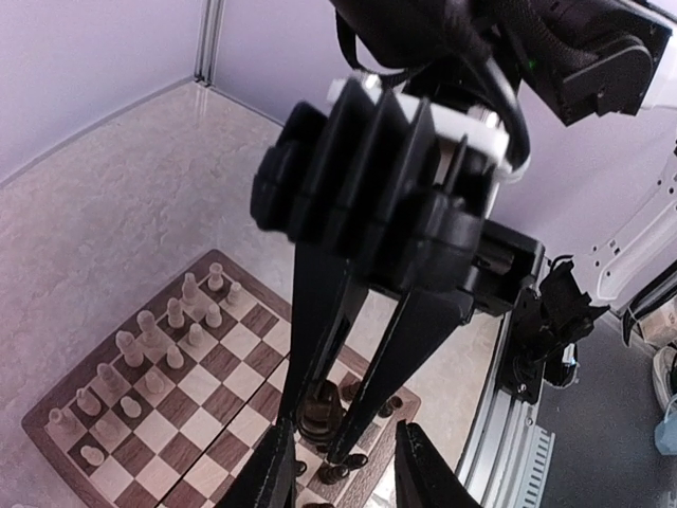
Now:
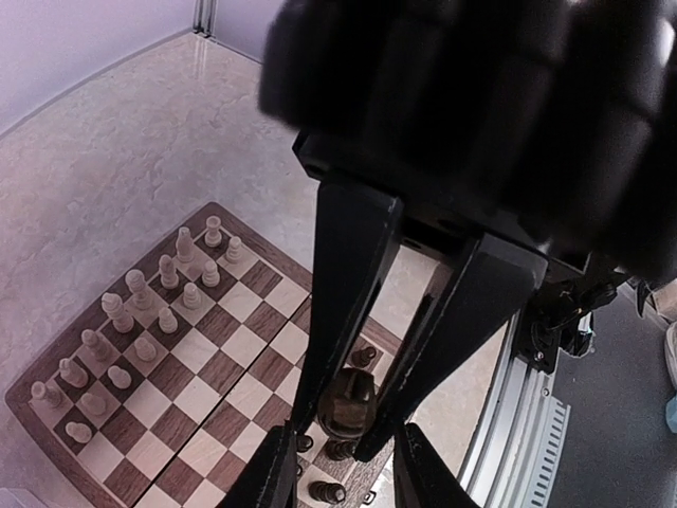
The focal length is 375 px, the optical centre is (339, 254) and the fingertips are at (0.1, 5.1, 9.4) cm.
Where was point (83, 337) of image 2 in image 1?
[98, 369]
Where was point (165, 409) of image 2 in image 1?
[172, 436]
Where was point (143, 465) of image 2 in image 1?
[151, 486]
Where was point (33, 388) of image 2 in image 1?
[50, 414]
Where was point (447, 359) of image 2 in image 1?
[398, 373]
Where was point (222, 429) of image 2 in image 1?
[224, 455]
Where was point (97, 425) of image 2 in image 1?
[109, 450]
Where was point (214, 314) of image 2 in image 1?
[216, 352]
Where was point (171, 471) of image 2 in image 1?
[177, 492]
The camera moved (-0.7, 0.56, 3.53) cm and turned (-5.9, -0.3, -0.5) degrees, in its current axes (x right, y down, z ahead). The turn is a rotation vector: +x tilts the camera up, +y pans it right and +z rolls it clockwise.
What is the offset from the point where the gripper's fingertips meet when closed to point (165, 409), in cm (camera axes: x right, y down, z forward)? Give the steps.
In image 1: (172, 436)
Lens distortion: too large to triangulate
Depth ~ 25.7 cm
Right of the camera ~ -13.8 cm
Down from the camera ~ 12.2 cm
Offset = (right, down, depth) - fingertips = (-13.8, 12.2, 25.7) - (0.1, 5.1, 9.4) = (-13.9, 7.1, 16.3) cm
Would closing now pinch that exact spot? no
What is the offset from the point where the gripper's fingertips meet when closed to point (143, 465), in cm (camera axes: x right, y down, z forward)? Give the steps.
In image 1: (151, 486)
Lens distortion: too large to triangulate
Depth ~ 22.7 cm
Right of the camera ~ -15.0 cm
Down from the camera ~ 16.1 cm
Offset = (right, down, depth) - fingertips = (-15.0, 16.1, 22.7) - (0.1, 5.1, 9.4) = (-15.1, 11.0, 13.3) cm
Would closing now pinch that exact spot? no
